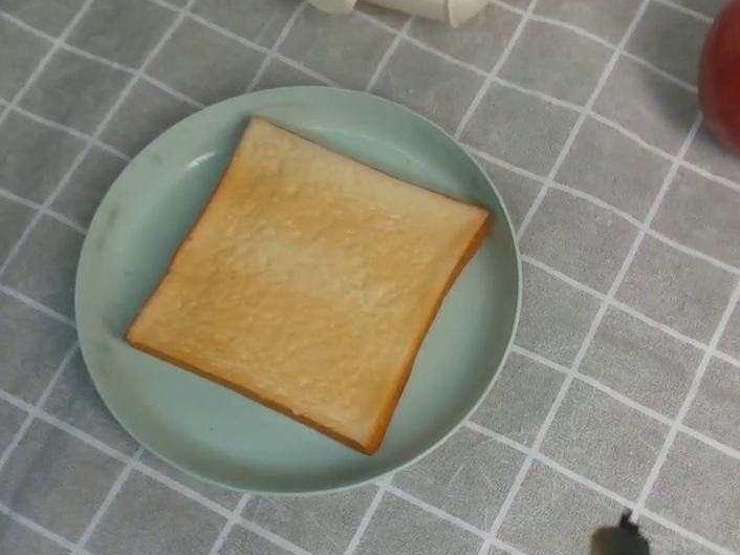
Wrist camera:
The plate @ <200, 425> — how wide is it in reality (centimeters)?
My estimate is 18.8 cm.
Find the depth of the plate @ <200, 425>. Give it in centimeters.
Around 39.5 cm.
